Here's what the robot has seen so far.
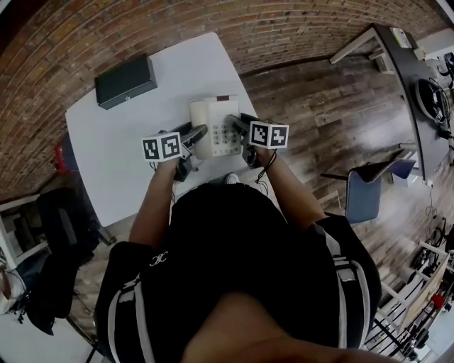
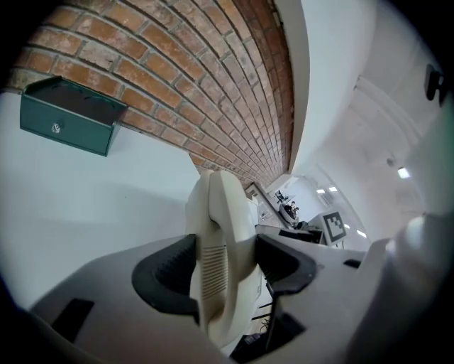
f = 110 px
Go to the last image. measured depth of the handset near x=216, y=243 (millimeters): 99
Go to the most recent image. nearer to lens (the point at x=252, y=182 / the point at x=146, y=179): point at x=146, y=179
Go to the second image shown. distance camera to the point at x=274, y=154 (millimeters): 1187
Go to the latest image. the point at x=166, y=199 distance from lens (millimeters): 234
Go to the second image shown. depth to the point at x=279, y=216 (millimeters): 1304
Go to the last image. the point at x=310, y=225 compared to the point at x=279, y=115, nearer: point at x=310, y=225
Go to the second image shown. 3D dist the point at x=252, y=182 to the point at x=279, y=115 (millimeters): 1002
